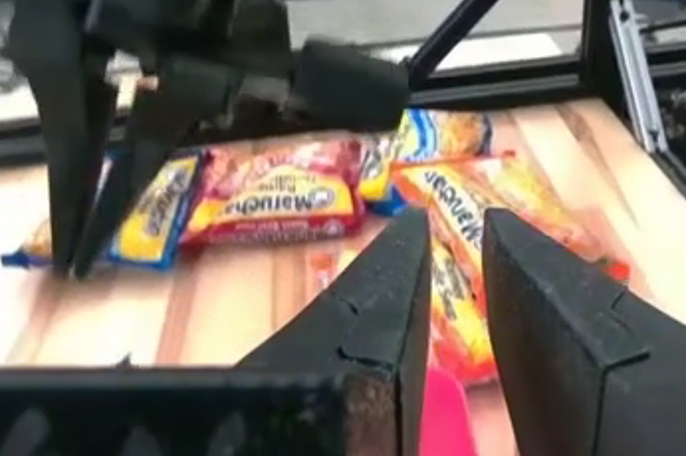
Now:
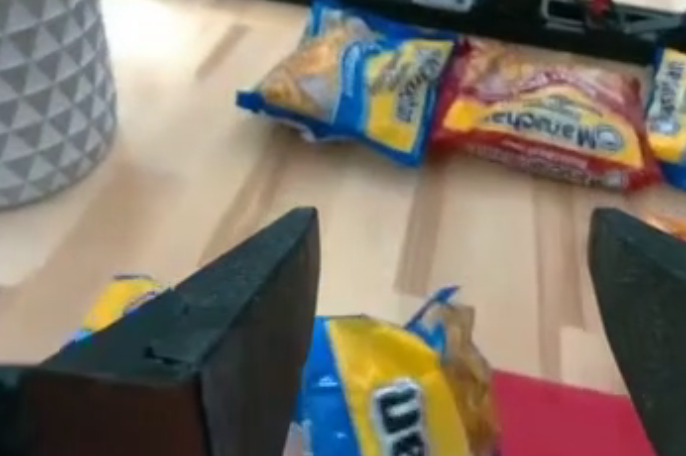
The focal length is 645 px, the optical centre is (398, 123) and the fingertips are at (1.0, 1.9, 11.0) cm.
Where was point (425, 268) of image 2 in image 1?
[176, 350]
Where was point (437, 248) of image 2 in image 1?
[187, 331]
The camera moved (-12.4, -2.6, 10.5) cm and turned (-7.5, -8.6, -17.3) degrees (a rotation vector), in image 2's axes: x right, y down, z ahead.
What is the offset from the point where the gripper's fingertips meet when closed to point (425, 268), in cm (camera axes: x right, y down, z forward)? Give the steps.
Match in image 1: (176, 350)
Lens distortion: small
With the camera's turn undone = (176, 350) rotated by (7.5, 8.6, 17.3) degrees = (243, 196)
Shift in x = 243 − 425 = -182 px
Pixels from centre = 243 − 398 = -155 px
Depth = (focal length × move right − pixels from centre × move ahead) ÷ shift = (645 × (-12.4) − (-155) × 10.5) ÷ (-182) = (-7998 − (-1627.5)) ÷ (-182) = -6370.5 ÷ (-182) = 35.0 cm
Right of the camera = (x − centre x) × depth ÷ focal length = (425 − 398) × 35.0 ÷ 645 = 1.5 cm
Down from the camera = (y − centre y) × depth ÷ focal length = (268 − 123) × 35.0 ÷ 645 = 7.9 cm
From the fingertips = (right, down, depth) − fingertips = (1.5, 7.9, 35.0) − (1.0, 1.9, 11.0) = (0.5, 6.0, 24.0) cm
Between the fingers? no
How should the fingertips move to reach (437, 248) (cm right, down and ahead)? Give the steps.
Match in image 1: (187, 331)
Lens distortion: small
With the camera's turn undone = (187, 331) rotated by (7.5, 8.6, 17.3) degrees = (257, 183)
Shift in x = 257 − 437 = -180 px
Pixels from centre = 257 − 398 = -141 px
Depth = (focal length × move right − pixels from centre × move ahead) ÷ shift = (645 × (-12.4) − (-141) × 10.5) ÷ (-180) = (-7998 − (-1480.5)) ÷ (-180) = -6517.5 ÷ (-180) = 36.2 cm
Right of the camera = (x − centre x) × depth ÷ focal length = (437 − 398) × 36.2 ÷ 645 = 2.2 cm
Down from the camera = (y − centre y) × depth ÷ focal length = (248 − 123) × 36.2 ÷ 645 = 7.0 cm
From the fingertips = (right, down, depth) − fingertips = (2.2, 7.0, 36.2) − (1.0, 1.9, 11.0) = (1.2, 5.1, 25.2) cm
Between the fingers? no
